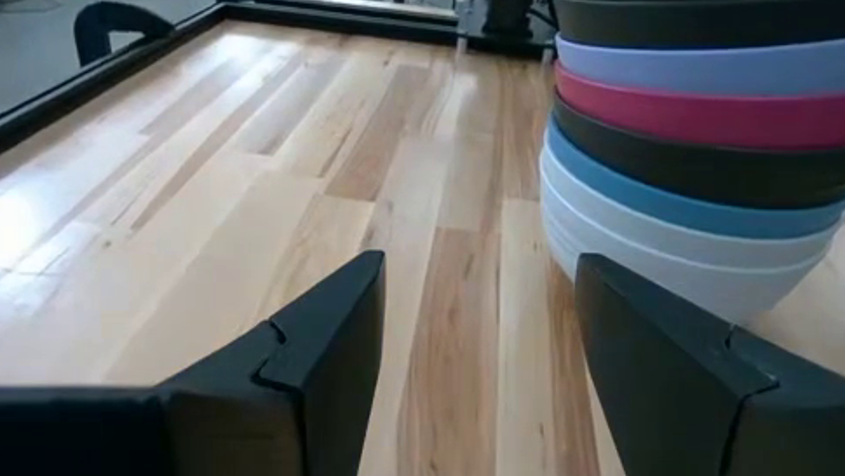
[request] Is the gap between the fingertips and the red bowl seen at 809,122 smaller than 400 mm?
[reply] Yes
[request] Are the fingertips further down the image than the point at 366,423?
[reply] No
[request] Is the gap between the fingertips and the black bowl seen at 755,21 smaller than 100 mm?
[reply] No
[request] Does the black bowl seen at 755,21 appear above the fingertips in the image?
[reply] Yes
